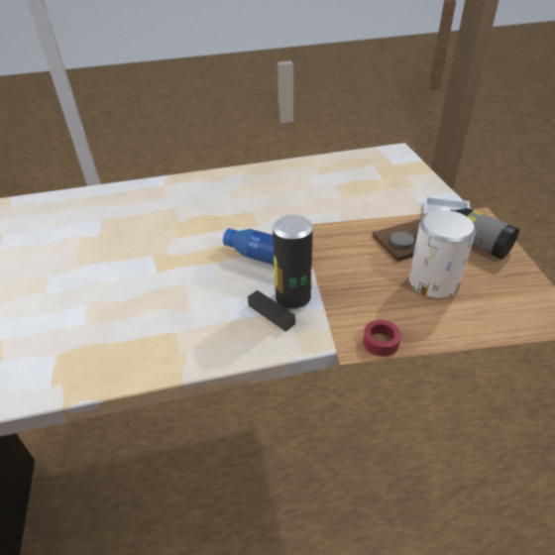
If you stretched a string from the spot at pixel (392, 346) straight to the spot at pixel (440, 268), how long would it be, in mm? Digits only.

137

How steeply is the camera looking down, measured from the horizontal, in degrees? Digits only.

41

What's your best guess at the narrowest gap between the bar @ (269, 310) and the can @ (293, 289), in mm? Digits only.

10

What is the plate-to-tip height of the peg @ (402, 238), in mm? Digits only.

7

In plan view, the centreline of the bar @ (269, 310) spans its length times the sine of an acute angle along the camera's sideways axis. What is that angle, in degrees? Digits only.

44

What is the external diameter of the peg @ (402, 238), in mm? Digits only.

38

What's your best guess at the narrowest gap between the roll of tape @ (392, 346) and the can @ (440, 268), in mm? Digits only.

91

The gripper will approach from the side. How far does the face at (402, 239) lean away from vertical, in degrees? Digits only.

90

